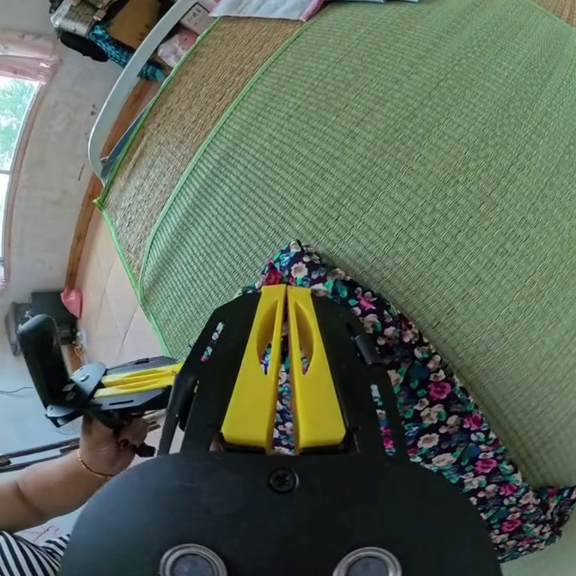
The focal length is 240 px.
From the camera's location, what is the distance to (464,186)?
0.736ft

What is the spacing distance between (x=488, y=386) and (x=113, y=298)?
2.746 m

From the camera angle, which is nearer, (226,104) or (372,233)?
(372,233)

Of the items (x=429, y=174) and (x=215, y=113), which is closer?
(x=429, y=174)

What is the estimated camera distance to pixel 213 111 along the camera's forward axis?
43.5cm

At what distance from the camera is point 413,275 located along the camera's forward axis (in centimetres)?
25.9

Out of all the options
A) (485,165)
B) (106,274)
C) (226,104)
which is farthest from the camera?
(106,274)

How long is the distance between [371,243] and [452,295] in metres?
0.114

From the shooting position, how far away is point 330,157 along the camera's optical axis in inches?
12.22

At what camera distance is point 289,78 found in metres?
0.340

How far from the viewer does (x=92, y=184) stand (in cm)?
237.9

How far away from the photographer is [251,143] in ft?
1.243

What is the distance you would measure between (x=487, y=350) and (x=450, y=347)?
0.149 ft

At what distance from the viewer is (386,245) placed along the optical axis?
276 millimetres

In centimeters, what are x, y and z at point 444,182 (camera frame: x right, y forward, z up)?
(18.3, 23.7, 12.5)

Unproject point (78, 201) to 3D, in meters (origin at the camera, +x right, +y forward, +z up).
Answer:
(-2.777, 2.400, 1.183)

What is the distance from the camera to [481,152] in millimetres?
208

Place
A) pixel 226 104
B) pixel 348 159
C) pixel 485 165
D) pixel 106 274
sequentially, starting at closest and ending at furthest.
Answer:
pixel 485 165
pixel 348 159
pixel 226 104
pixel 106 274

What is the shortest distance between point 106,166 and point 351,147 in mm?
852

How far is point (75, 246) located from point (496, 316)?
4189mm

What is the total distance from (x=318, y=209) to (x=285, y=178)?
0.247 ft

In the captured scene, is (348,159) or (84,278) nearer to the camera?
(348,159)

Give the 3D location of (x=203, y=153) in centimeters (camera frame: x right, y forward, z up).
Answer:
(-17.0, 43.3, 27.3)
